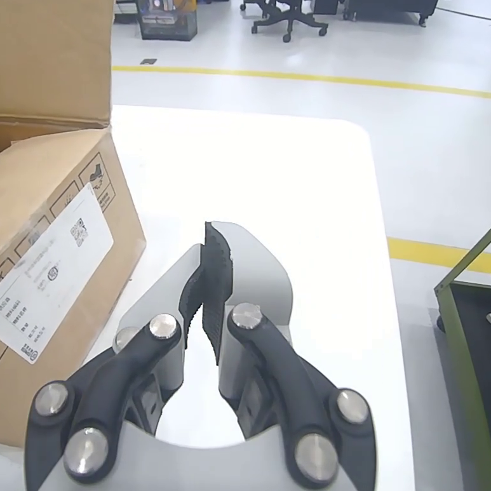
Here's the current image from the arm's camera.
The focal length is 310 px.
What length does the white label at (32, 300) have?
It's 0.127 m long.

